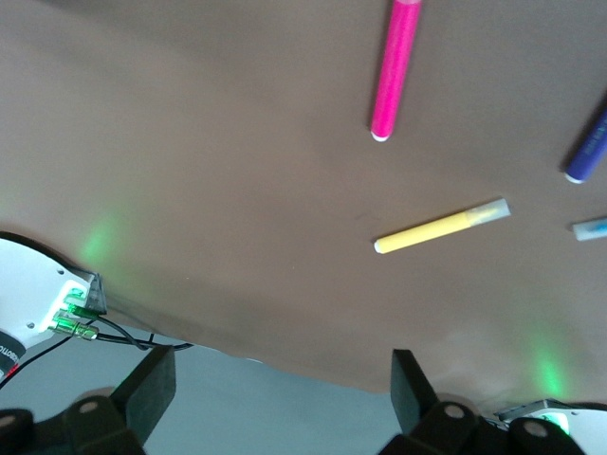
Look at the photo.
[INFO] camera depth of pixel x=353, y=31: 9.1 in
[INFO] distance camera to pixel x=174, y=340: 28.7 in
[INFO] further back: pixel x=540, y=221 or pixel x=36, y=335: pixel x=36, y=335
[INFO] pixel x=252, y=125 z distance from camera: 11.7 in
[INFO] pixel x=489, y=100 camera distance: 10.0 in
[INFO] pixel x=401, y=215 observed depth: 14.0 in
